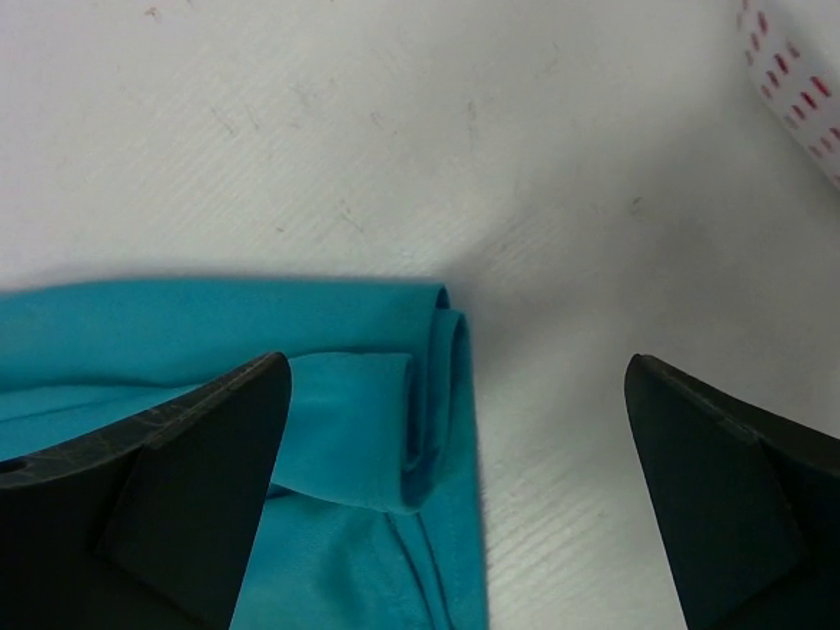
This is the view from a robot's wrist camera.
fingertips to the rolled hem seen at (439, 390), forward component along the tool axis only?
15mm in the pointing direction.
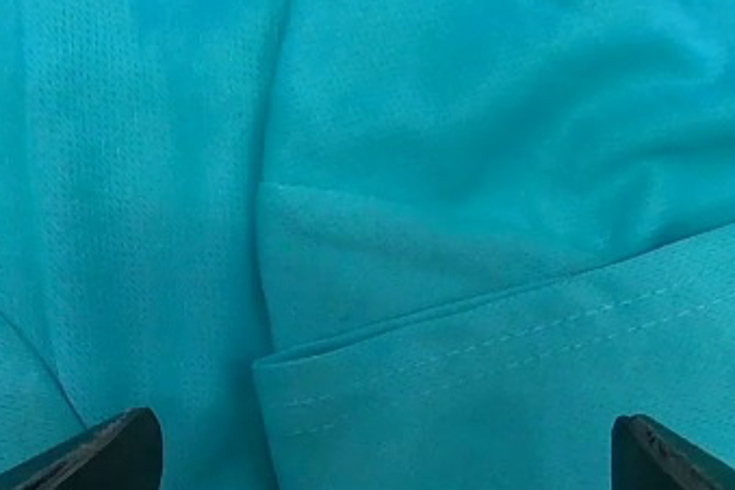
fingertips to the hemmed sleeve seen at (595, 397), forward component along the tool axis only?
28mm in the pointing direction.
